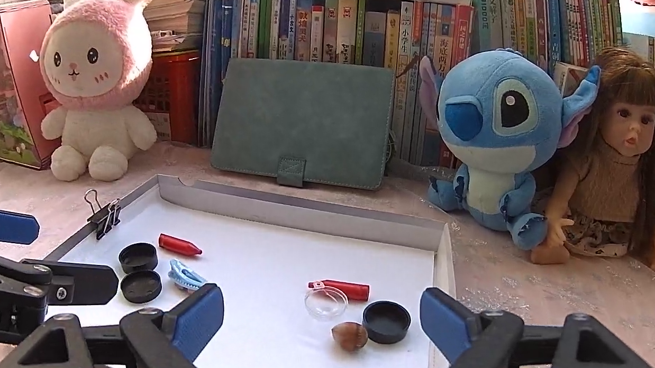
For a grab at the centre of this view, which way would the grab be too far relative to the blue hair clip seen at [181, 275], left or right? Right.
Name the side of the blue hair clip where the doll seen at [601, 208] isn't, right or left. Left.
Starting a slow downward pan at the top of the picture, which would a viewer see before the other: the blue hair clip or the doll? The doll.
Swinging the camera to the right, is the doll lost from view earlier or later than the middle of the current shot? Later.
